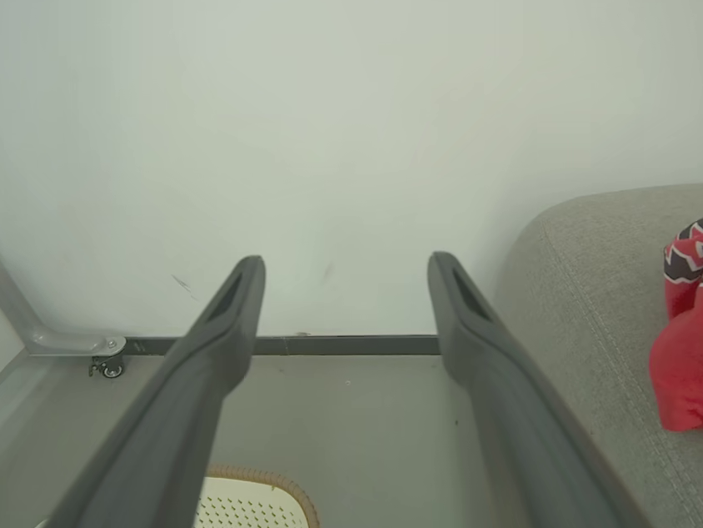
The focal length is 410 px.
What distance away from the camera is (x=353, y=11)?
43.4cm

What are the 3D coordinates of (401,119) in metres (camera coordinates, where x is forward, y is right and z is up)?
(0.498, 0.061, 0.173)

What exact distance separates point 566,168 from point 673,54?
0.483 feet

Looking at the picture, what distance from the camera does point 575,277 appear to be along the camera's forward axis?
37.2 cm

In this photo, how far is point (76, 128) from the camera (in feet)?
1.792

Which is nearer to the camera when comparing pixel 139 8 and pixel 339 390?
pixel 139 8

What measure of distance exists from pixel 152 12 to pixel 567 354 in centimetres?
55.2

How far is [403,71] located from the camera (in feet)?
1.524

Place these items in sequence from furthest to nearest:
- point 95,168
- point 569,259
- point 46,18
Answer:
point 95,168 → point 46,18 → point 569,259

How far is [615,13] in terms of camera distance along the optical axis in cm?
41.1

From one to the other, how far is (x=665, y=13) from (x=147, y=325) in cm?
86.8

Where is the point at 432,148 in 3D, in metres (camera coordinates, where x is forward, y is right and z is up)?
(0.515, 0.100, 0.142)

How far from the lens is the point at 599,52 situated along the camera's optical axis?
43.4cm

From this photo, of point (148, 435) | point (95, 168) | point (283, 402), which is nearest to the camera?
point (148, 435)

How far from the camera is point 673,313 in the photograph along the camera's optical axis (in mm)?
273

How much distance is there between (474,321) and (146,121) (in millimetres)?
572

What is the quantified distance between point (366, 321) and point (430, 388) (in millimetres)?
148

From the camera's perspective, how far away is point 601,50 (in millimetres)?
432

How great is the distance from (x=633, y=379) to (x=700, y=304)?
8.4 cm

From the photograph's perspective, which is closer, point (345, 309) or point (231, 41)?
point (231, 41)

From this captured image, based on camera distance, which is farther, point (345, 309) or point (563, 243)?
point (345, 309)

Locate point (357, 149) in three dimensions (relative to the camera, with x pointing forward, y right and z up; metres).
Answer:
(0.526, 0.008, 0.146)

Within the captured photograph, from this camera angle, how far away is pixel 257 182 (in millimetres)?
568
